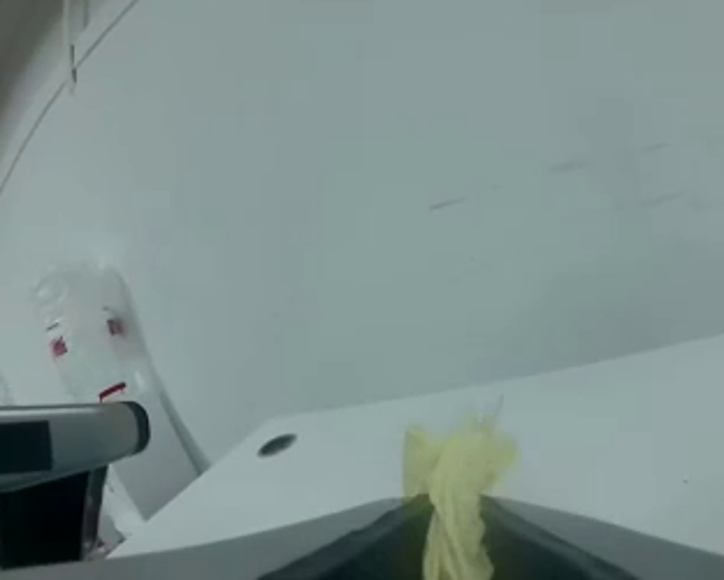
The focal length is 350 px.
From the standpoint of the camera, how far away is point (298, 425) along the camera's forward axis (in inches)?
23.75

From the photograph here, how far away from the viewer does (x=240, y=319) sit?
100.3cm

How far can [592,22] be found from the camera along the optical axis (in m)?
0.517

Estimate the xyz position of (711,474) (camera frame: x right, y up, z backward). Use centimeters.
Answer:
(25.3, -14.0, -15.6)

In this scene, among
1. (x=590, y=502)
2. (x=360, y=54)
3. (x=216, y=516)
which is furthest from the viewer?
(x=360, y=54)

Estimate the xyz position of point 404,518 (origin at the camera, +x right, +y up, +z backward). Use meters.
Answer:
(0.009, -0.066, -0.090)

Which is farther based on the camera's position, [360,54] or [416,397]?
[360,54]

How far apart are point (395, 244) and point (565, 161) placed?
1.297 ft

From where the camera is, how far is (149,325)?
120.2 centimetres

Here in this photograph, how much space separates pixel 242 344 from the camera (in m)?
1.018

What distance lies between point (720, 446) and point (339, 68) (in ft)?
3.069

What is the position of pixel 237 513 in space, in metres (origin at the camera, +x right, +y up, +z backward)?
(-0.164, -0.263, -0.387)

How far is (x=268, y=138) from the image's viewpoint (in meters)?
0.867

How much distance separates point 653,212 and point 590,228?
136mm

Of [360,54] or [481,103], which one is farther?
[360,54]

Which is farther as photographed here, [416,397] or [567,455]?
[416,397]

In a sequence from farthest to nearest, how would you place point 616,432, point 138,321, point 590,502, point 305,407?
point 138,321 → point 305,407 → point 616,432 → point 590,502

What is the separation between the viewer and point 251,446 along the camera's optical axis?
580mm

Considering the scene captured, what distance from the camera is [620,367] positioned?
1.203 ft

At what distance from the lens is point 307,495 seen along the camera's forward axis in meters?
0.378

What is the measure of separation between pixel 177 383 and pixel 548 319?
1.194 m

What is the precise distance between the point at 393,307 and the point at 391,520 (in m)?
0.713

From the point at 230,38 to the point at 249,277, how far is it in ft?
2.126
